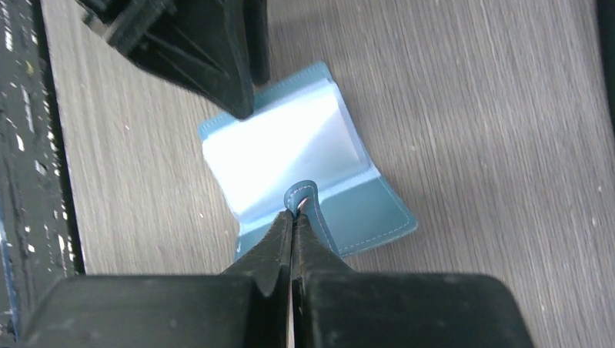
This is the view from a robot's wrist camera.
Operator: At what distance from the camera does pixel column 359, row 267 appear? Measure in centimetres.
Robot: 23.5 centimetres
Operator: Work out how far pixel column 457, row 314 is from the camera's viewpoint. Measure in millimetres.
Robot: 31 millimetres
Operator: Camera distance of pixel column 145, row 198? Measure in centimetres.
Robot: 25.5 centimetres
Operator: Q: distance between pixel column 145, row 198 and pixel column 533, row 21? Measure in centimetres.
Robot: 30.4 centimetres
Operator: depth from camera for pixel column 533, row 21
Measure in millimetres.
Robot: 225 millimetres
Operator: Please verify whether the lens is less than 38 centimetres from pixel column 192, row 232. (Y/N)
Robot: Y
